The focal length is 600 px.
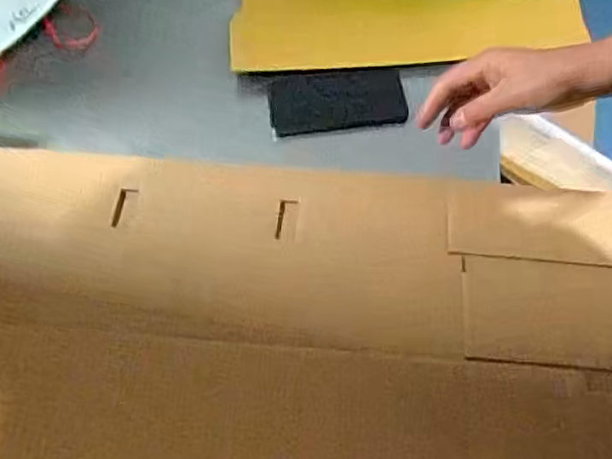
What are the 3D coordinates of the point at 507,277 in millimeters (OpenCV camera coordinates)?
(173, 40, 504)

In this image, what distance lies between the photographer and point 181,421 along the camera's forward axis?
1.584 ft

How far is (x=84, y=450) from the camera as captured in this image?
0.474 m

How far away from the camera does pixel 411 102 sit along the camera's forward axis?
2.244ft

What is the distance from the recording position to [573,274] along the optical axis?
1.659 feet

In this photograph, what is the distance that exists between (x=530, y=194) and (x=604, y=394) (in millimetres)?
176

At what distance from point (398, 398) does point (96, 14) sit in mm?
606

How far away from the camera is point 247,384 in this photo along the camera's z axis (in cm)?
48.5

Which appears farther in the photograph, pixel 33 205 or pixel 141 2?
pixel 141 2

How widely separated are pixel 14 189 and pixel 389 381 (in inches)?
14.56

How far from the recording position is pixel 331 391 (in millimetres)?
484

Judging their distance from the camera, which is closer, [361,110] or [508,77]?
[508,77]

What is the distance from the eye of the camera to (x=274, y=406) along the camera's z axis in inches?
19.12

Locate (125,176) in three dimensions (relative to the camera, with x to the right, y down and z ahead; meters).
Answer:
(-0.161, -0.048, 0.546)

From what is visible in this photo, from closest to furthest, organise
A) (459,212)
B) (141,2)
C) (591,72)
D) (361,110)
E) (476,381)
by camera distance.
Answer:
(591,72), (476,381), (459,212), (361,110), (141,2)

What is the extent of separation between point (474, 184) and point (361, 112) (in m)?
0.199

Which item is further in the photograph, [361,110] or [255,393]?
[361,110]

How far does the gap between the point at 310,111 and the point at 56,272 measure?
0.313 meters

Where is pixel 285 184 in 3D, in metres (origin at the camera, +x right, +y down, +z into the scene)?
(-0.018, -0.041, 0.539)

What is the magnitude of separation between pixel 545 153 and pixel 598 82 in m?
0.796

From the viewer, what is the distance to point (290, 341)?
0.484m

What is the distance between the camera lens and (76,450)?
1.555ft

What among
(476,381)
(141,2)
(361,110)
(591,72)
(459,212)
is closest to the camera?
(591,72)
